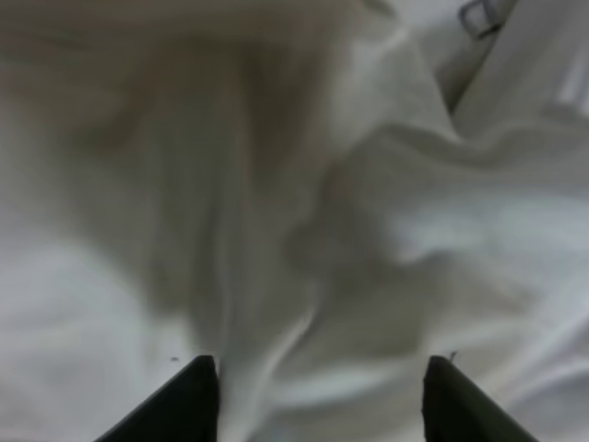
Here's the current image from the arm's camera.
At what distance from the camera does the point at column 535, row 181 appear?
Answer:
I'd say 0.140 m.
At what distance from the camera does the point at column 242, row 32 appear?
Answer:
I'd say 0.131 m.
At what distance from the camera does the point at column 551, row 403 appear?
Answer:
I'd say 0.175 m.
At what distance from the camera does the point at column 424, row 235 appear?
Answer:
I'd say 0.144 m.
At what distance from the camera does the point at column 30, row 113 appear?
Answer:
I'd say 0.127 m.
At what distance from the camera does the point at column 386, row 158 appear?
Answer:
I'd say 0.139 m.
